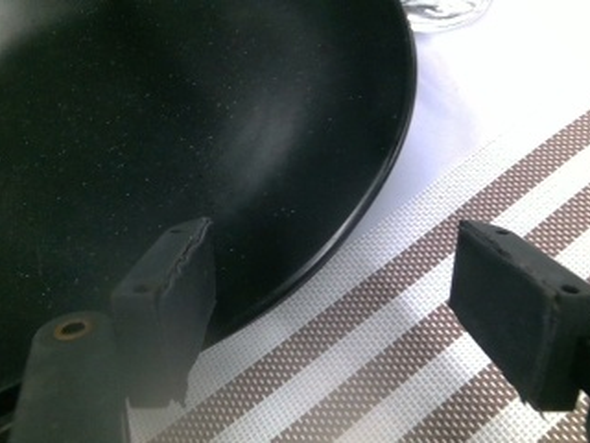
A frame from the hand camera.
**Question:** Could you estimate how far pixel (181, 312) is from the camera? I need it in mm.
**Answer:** I'd say 73 millimetres.

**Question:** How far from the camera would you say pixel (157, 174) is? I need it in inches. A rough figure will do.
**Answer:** Pixel (157, 174) sits about 6 inches away.

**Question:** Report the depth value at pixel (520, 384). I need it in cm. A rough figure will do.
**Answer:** Estimated at 7 centimetres.

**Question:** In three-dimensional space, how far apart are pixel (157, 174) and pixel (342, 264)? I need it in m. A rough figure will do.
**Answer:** approx 0.08 metres

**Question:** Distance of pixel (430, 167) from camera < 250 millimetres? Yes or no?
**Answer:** yes

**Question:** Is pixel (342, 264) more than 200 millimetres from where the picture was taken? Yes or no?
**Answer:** no

